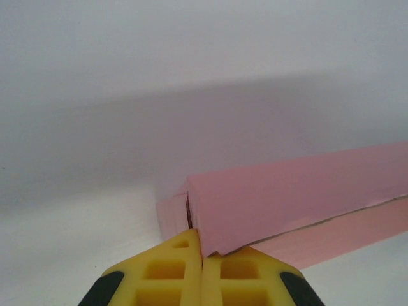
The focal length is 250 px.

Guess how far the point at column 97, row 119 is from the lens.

It's roughly 7.0in from the lens.

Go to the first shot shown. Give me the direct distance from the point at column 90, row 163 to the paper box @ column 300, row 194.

The distance is about 5.4in.

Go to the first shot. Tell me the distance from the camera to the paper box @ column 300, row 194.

It's 3.9in away.

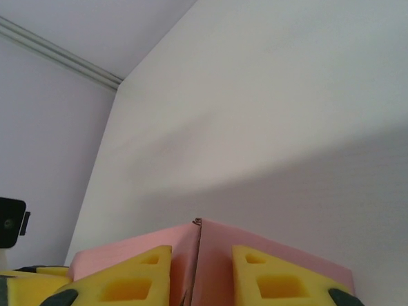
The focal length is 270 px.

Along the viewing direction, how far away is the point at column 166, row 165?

Somewhere near 13.7in.

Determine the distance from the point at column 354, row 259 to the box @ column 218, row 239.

3.5in

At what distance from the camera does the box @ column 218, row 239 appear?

The box @ column 218, row 239 sits about 3.5in away.

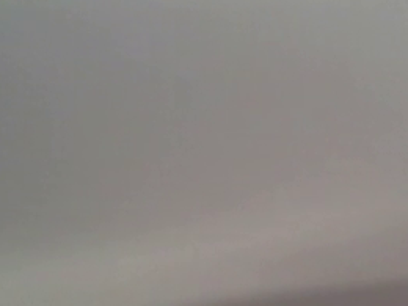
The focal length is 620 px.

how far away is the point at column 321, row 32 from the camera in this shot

I'd estimate 12.3in.

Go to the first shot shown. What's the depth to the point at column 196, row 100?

7.9in, roughly.

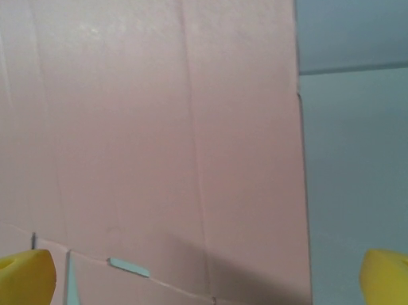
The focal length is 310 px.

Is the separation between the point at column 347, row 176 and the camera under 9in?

no

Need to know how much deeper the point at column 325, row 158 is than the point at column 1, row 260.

By about 14.1in.

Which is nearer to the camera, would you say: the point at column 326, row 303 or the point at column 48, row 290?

It looks like the point at column 48, row 290 is nearer.

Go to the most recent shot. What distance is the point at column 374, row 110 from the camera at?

Approximately 18.0in.

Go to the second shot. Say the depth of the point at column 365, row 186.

Looks like 5.7in.

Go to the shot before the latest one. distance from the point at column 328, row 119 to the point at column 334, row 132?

roughly 0.3in

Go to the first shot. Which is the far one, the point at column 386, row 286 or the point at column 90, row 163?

That would be the point at column 386, row 286.

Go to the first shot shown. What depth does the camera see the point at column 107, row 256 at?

6.6in, roughly.

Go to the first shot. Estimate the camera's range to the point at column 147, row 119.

Approximately 7.4in.

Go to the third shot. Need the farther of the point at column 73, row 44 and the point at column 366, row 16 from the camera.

I think the point at column 366, row 16.

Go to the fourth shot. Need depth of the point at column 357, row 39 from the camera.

About 20.6in from the camera.

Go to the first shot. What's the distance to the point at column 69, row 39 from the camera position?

Approximately 6.9in.

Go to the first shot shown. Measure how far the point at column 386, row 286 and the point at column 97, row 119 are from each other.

Around 11.5in.

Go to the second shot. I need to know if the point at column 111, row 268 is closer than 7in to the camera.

yes

